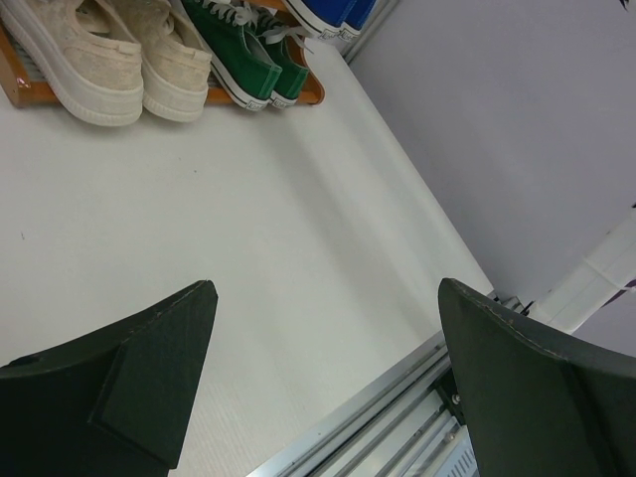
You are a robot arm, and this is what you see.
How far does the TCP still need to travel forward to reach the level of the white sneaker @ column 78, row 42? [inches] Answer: 11.4 in
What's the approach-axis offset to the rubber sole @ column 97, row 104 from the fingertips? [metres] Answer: 0.269 m
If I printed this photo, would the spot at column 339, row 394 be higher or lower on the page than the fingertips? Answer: Lower
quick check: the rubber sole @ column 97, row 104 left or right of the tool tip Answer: Left
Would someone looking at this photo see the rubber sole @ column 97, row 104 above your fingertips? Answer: Yes
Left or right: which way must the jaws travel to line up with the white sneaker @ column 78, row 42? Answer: Left
